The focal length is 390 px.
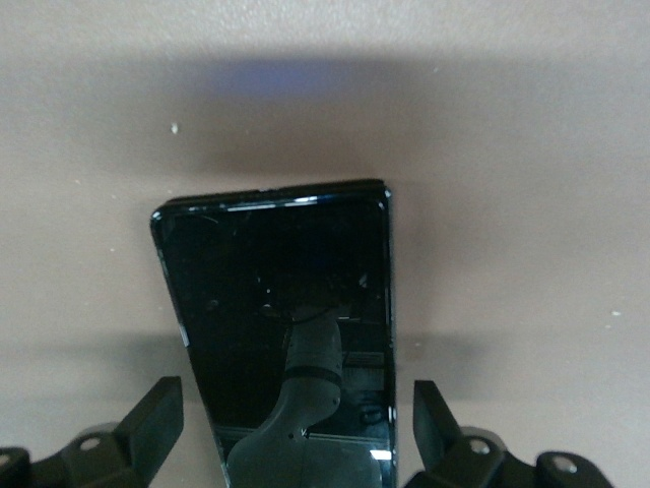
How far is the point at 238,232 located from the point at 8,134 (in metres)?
0.071

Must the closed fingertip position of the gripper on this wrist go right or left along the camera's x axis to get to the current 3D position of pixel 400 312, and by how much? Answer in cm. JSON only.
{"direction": "right", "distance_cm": 3.7}

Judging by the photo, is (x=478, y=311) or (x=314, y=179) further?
(x=478, y=311)

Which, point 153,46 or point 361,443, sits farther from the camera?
point 361,443

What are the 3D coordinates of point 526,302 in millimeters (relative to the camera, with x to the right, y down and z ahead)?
(70, 20, 137)

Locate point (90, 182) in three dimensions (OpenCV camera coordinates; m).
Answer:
(-0.071, -0.019, 0.117)

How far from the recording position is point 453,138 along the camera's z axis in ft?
0.370

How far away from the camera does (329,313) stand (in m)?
0.125

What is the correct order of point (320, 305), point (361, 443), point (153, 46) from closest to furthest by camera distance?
point (153, 46), point (320, 305), point (361, 443)

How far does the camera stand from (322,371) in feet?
0.427

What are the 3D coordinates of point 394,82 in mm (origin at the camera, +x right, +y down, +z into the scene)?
(18, -44, 106)

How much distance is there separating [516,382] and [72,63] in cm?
18.2

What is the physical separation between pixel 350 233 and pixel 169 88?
0.210 ft

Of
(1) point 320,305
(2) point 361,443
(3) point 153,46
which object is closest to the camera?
(3) point 153,46

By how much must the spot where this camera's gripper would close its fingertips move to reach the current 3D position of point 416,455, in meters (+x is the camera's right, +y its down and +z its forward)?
(0.050, 0.033, 0.008)

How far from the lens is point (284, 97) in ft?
0.353

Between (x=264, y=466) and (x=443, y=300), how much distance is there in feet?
0.279

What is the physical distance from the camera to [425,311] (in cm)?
13.8

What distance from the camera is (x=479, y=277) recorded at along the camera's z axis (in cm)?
13.3

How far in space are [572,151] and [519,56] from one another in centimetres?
3.3

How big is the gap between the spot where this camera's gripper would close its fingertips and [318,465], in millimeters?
32

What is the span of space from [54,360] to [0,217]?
5.8cm

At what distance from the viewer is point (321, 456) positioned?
0.452 feet

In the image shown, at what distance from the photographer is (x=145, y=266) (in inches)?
5.12

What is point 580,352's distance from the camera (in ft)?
0.483

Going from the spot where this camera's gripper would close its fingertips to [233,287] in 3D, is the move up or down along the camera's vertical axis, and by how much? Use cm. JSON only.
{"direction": "up", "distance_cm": 4.7}
